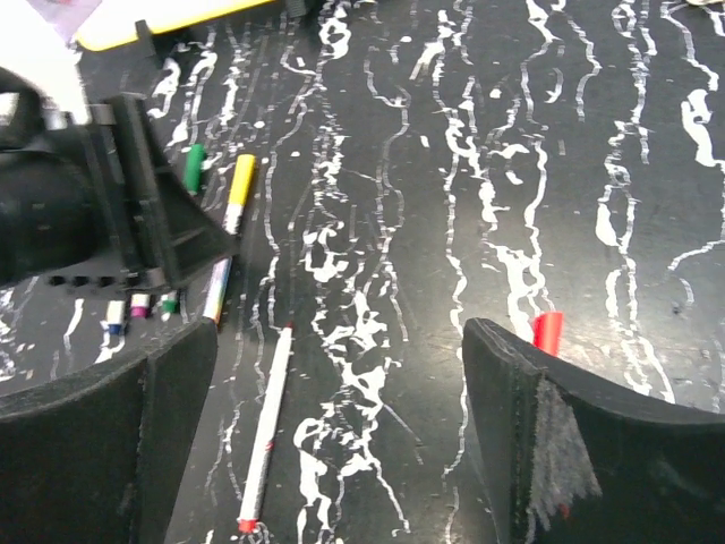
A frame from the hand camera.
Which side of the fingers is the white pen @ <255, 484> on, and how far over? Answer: Left 6 cm.
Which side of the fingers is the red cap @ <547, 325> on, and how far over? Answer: Right 11 cm.
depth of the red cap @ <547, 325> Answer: 25 cm.
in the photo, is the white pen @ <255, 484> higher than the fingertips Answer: No.
